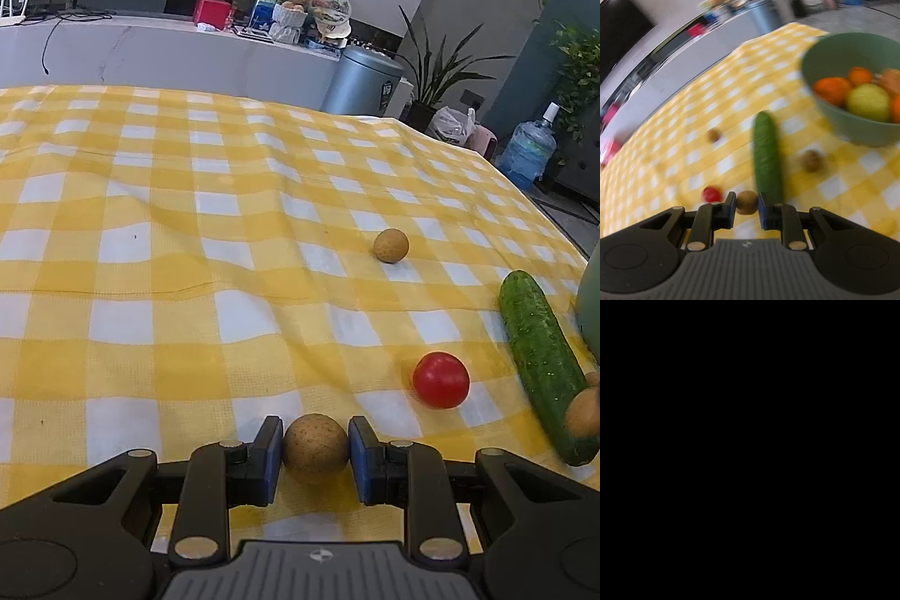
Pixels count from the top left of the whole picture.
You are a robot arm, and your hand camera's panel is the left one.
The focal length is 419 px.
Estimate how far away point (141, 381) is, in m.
0.162
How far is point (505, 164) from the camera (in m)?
2.166
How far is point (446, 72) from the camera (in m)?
1.671
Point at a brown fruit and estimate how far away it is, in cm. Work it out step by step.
Pixel: (315, 447)
Edge pixels: (314, 413), (317, 480)
Span in the image = sqrt((317 - 314)^2 + (480 - 413)^2) = 67 px
Actual span ≈ 2.3 cm
Depth = focal length * actual span / span in the image = 419 * 2.3 / 67 = 14.4 cm
